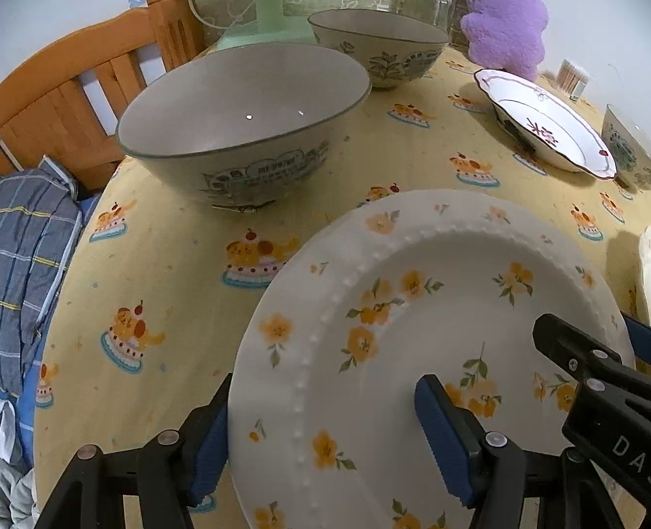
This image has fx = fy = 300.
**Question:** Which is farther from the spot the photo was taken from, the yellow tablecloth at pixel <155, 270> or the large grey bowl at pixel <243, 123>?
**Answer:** I think the large grey bowl.

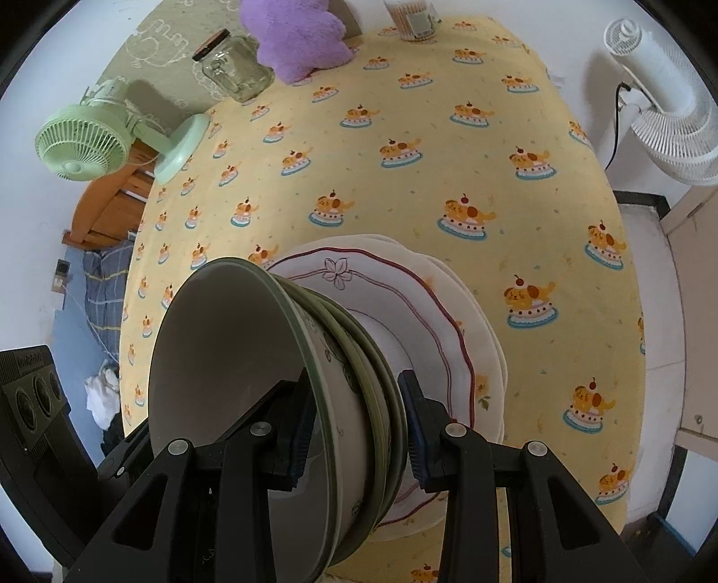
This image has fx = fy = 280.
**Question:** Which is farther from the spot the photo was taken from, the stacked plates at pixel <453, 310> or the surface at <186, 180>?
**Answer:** I think the surface at <186, 180>.

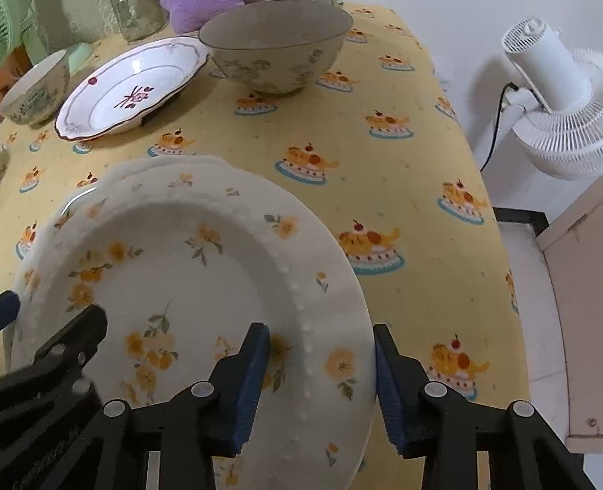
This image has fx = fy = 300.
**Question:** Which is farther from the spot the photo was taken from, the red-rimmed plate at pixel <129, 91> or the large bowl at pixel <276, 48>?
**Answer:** I think the red-rimmed plate.

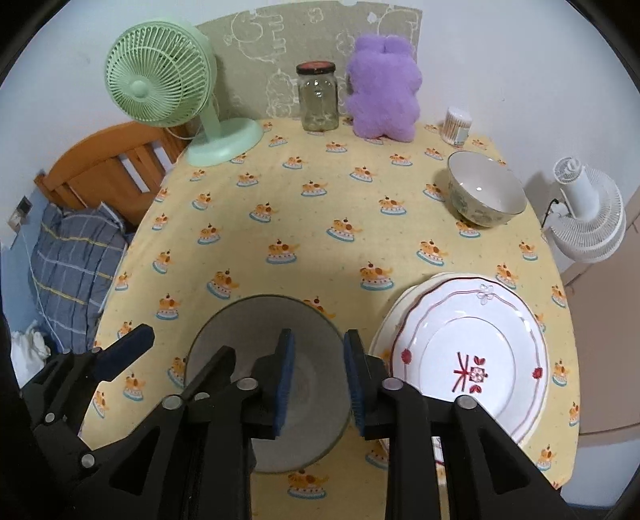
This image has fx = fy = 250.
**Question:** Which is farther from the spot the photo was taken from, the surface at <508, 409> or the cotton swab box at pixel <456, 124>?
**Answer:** I think the cotton swab box at pixel <456, 124>.

